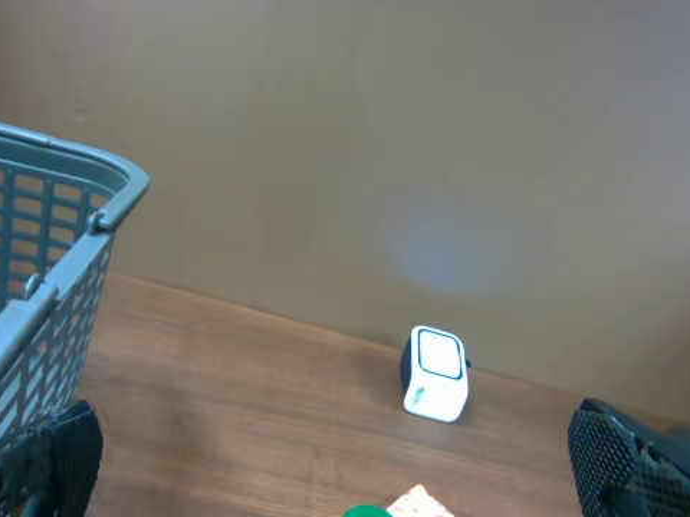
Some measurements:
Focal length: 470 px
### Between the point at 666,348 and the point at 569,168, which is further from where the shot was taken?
The point at 666,348.

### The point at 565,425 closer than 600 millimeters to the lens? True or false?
False.

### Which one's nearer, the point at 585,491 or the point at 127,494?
The point at 585,491.

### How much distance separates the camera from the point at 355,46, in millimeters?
~646 millimeters.

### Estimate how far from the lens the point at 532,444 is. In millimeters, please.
~707 millimeters.

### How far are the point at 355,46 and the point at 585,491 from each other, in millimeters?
~653 millimeters.

